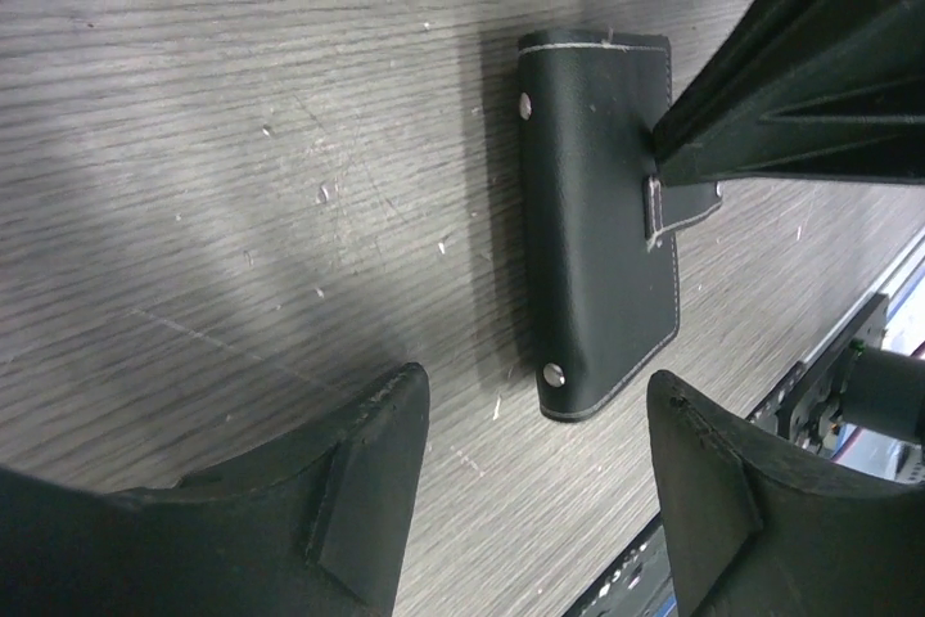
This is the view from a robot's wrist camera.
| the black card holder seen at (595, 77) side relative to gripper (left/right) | right |
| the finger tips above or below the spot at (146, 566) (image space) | above |
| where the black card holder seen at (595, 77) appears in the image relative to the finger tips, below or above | above |
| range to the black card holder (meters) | 0.15 |
